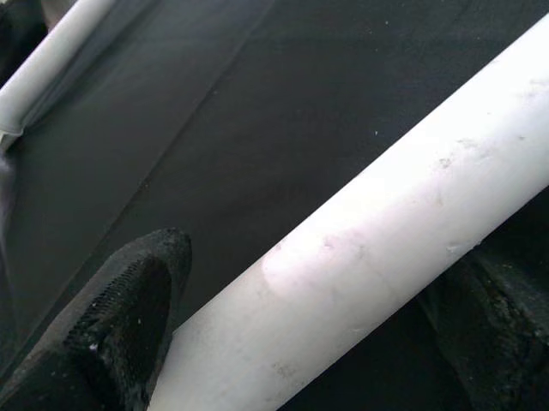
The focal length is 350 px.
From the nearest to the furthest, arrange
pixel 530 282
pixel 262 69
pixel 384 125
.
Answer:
pixel 530 282, pixel 384 125, pixel 262 69

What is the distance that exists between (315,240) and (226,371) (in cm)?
3.4

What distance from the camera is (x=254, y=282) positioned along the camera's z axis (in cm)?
8.2

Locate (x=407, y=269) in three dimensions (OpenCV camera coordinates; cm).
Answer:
(2.7, 1.3, 7.1)

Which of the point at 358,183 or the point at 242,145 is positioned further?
the point at 242,145

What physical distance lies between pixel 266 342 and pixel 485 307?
0.044 m

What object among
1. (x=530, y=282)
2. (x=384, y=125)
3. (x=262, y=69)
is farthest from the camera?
(x=262, y=69)

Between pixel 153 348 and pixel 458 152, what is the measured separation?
7.6cm

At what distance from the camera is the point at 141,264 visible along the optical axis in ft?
0.240

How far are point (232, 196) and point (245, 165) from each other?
15 millimetres

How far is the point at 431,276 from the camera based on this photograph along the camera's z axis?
74 mm

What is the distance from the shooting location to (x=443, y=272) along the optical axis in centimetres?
7.6

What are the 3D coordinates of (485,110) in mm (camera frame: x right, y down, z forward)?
(43, -19, 72)

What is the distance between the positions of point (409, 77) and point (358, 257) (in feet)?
0.280

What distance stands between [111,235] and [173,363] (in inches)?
4.66

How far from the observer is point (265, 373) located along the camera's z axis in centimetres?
7.5

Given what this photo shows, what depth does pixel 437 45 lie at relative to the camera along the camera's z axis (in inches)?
4.91

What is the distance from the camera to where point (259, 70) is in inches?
7.14

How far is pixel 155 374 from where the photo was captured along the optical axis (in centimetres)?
7.7

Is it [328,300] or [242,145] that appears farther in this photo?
[242,145]

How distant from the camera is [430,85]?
0.396ft

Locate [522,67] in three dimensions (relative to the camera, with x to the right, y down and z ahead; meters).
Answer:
(0.052, -0.029, 0.073)

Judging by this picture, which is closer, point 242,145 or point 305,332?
point 305,332
